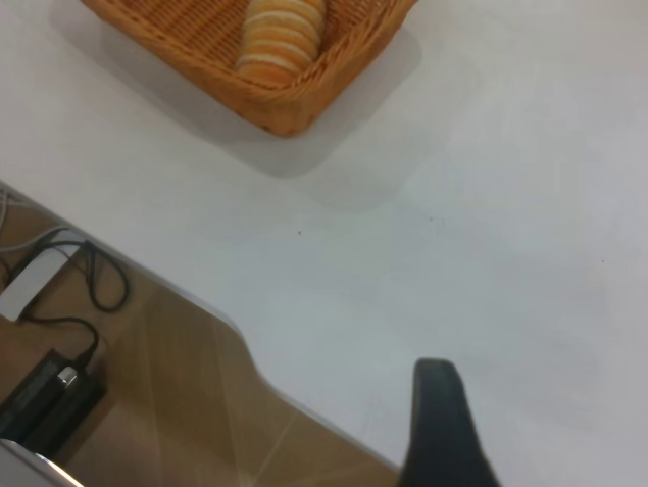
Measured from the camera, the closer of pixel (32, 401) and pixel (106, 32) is pixel (106, 32).
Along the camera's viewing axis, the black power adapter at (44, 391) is 124.6 centimetres out.
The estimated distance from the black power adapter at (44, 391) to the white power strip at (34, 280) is 27.3 centimetres.
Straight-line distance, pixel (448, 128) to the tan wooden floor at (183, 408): 98.7 centimetres.
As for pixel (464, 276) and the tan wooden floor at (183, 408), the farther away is the tan wooden floor at (183, 408).
